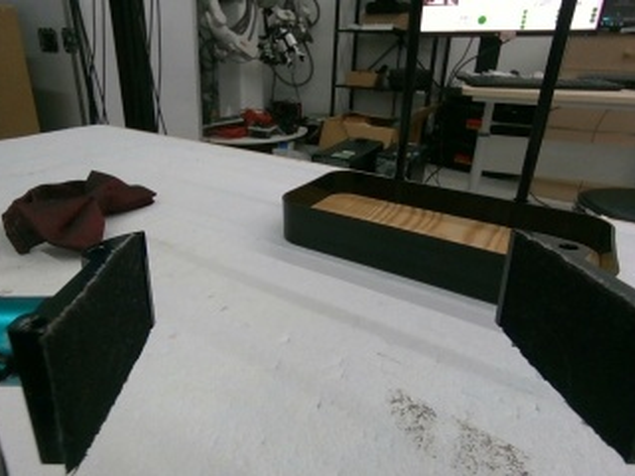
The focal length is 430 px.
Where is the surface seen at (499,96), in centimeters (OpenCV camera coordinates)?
(52.0, -41.0, 128.9)

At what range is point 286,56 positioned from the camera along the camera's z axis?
110.26 inches

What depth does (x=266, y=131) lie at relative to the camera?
2826mm

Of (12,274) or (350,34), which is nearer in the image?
(12,274)

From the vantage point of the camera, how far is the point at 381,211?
1.136 feet

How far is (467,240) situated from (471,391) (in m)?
0.136

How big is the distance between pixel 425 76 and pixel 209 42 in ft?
4.430

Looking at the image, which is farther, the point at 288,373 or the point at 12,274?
the point at 12,274

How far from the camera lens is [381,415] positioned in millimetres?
171

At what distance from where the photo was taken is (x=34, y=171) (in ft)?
1.429

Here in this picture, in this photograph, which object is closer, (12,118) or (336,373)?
(336,373)

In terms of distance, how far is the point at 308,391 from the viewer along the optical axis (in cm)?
18.0

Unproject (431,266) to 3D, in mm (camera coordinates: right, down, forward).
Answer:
(66, 17, 259)

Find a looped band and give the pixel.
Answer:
(72, 211)

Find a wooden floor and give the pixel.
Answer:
(443, 233)

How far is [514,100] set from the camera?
1284 mm

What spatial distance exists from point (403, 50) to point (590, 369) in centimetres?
322.4

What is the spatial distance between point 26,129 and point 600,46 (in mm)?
2514

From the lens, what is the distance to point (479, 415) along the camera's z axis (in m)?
0.175
